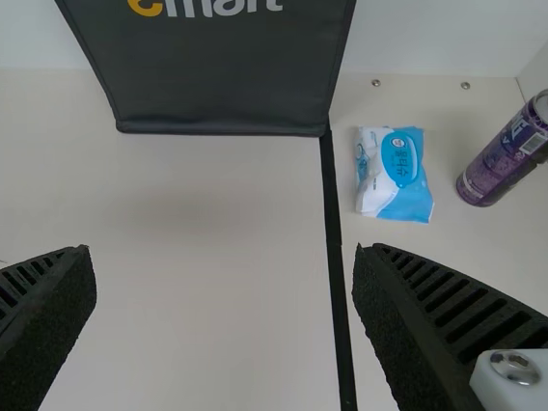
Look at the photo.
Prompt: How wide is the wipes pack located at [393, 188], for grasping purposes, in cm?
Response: around 8.2 cm

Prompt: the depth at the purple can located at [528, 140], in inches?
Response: around 15.1 in

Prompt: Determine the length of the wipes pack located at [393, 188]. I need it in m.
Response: around 0.116 m

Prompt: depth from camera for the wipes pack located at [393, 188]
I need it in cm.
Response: around 44.8 cm

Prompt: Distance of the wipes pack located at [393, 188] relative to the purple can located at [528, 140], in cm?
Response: around 13.9 cm

